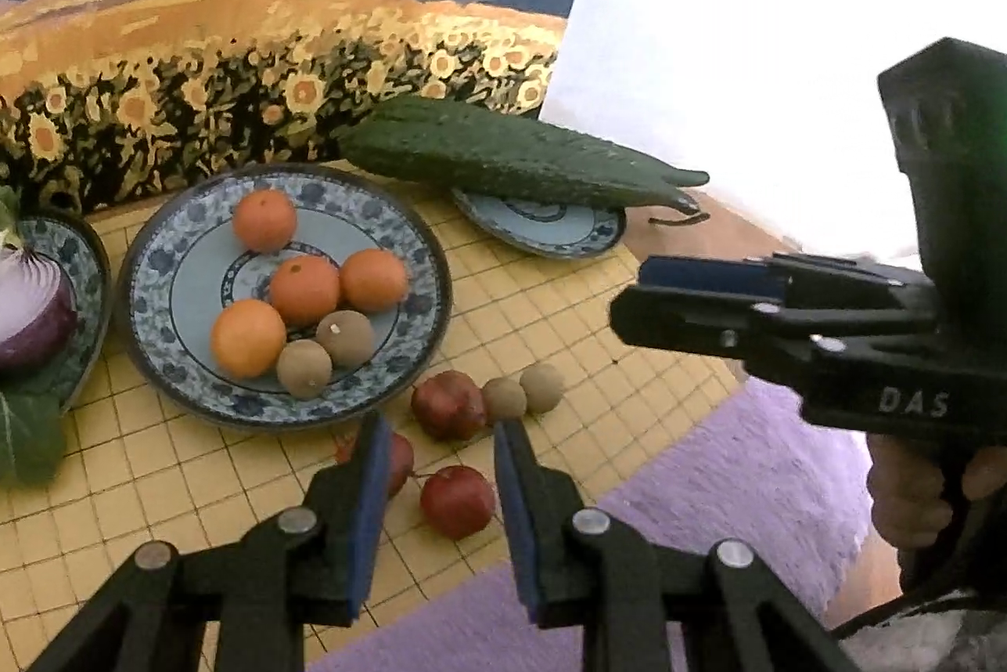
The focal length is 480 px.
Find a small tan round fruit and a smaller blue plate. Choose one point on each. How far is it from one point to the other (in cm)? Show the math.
Small tan round fruit: pixel (305, 367), depth ≈ 19.7 cm
Smaller blue plate: pixel (544, 229), depth ≈ 32.7 cm
Difference across the image ≈ 15.3 cm
Depth difference = 32.7 − 19.7 = 13.0 cm
Distance = √(difference across the image² + depth difference²) = √(15.3² + 13.0²) = 20.1 cm
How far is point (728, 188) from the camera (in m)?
0.432
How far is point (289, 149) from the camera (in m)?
0.310
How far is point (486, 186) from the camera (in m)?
0.299
